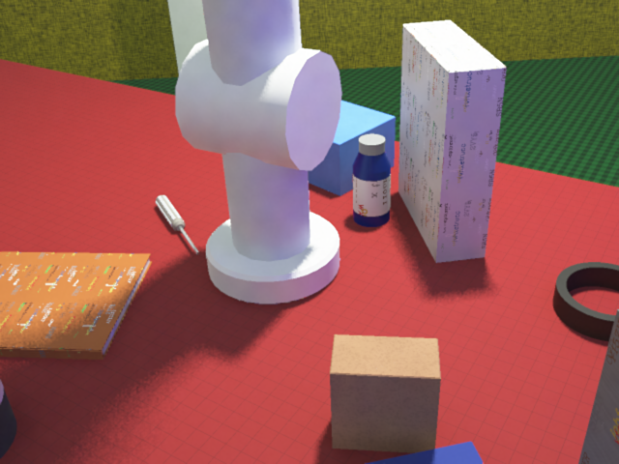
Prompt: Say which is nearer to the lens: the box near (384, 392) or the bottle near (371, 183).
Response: box

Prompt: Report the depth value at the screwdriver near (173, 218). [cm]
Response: 80.9

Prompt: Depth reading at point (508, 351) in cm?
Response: 61.3

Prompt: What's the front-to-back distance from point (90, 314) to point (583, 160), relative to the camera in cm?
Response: 196.3

